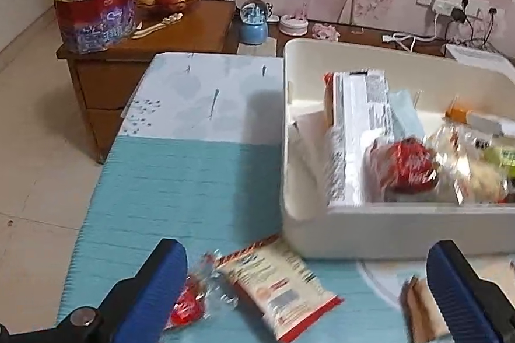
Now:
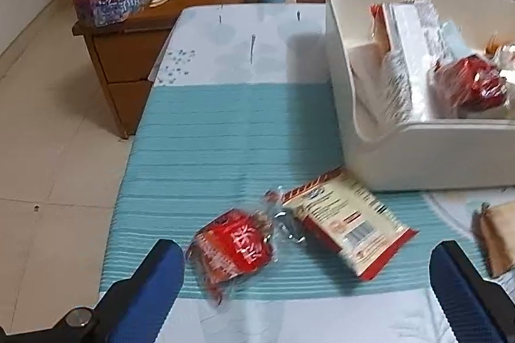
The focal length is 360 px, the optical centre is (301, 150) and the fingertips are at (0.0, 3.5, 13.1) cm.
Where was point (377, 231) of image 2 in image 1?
[301, 298]
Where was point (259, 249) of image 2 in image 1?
[193, 306]
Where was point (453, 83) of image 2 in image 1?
[384, 167]
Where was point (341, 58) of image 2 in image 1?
[284, 132]
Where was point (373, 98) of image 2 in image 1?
[316, 167]
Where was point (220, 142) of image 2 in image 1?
[172, 198]
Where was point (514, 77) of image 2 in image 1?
[449, 161]
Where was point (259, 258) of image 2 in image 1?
[191, 313]
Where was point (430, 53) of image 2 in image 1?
[372, 129]
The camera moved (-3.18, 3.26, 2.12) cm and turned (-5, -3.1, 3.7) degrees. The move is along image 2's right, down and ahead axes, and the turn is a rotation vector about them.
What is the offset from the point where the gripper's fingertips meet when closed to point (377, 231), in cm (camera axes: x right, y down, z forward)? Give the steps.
Same point in image 1: (301, 298)
Lens distortion: small
Without the rotation = (301, 298) rotated by (5, 3.1, -3.7) degrees = (328, 262)
Shift in x = 328 − 377 = -49 px
Pixels from centre = 328 − 301 = 27 px
Depth = (focal length × move right − pixels from centre × move ahead) / shift = (360 × (-3.18) − 27 × 2.12) / (-49) = (-1144.8 − 57.24) / (-49) = -1202.04 / (-49) = 24.5 cm
Right of the camera ≈ 5.3 cm
Down from the camera ≈ 5.7 cm
From the fingertips = (right, down, depth) − fingertips = (5.3, 5.7, 24.5) − (0.0, 3.5, 13.1) = (5.3, 2.2, 11.4) cm
Would the fingertips close on that exact spot? no
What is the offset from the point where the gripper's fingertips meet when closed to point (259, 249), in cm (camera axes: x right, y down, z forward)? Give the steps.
Same point in image 1: (193, 306)
Lens distortion: too large to triangulate
Depth by eye ≈ 22.7 cm
Right of the camera ≈ -2.7 cm
Down from the camera ≈ 6.5 cm
From the fingertips = (right, down, depth) − fingertips = (-2.7, 6.5, 22.7) − (0.0, 3.5, 13.1) = (-2.7, 3.0, 9.6) cm
Would the fingertips close on that exact spot? no
